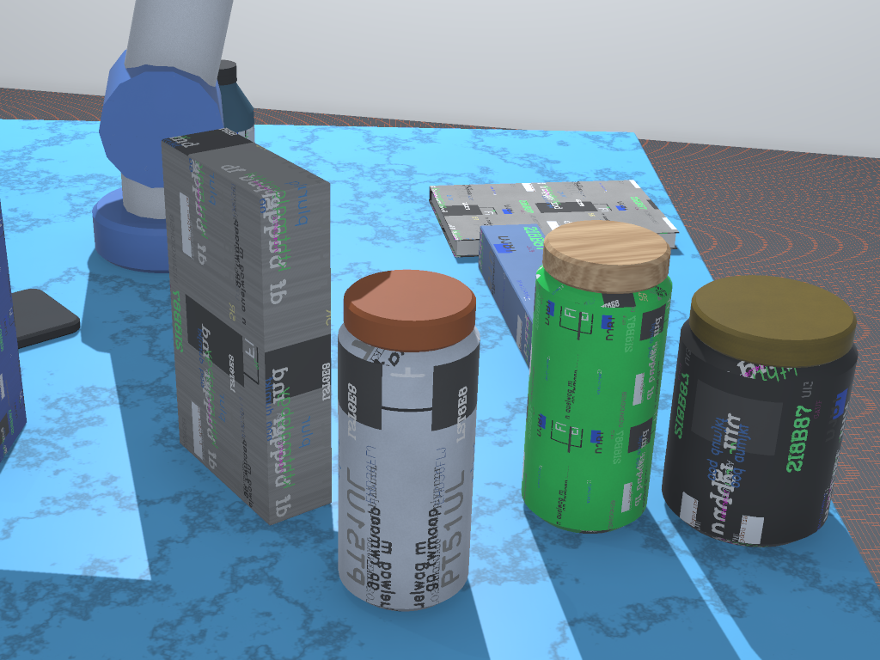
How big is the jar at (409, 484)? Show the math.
Real size ≈ 15.9 cm
Opposite edges: (409, 270), (409, 610)
Apparent size = 610 - 270 = 340 px
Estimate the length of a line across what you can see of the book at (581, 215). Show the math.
Real size ≈ 18.2 cm
Opposite edges: (438, 221), (661, 213)
Apparent size = √((661 - 438)² + (221 - 213)²) = 223 px
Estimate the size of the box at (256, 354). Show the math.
Real size ≈ 19.9 cm
Opposite edges: (243, 136), (267, 522)
Apparent size = √((267 - 243)² + (522 - 136)²) = 387 px
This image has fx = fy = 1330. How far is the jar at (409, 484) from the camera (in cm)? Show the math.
Distance = focal length · real size / apparent size = 1330 · 15.9 / 340 = 62.2 cm
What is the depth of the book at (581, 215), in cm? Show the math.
Distance = focal length · real size / apparent size = 1330 · 18.2 / 223 = 108.5 cm
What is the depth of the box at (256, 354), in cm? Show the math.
Distance = focal length · real size / apparent size = 1330 · 19.9 / 387 = 68.4 cm
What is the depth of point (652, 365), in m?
0.658
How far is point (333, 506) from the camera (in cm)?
71.1
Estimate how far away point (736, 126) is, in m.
3.785
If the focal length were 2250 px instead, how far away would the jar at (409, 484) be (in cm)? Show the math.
Distance = focal length · real size / apparent size = 2250 · 15.9 / 340 = 105.2 cm
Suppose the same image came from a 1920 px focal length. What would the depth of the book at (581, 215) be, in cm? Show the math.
Distance = focal length · real size / apparent size = 1920 · 18.2 / 223 = 156.7 cm
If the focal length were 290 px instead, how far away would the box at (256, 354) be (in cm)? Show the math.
Distance = focal length · real size / apparent size = 290 · 19.9 / 387 = 14.9 cm
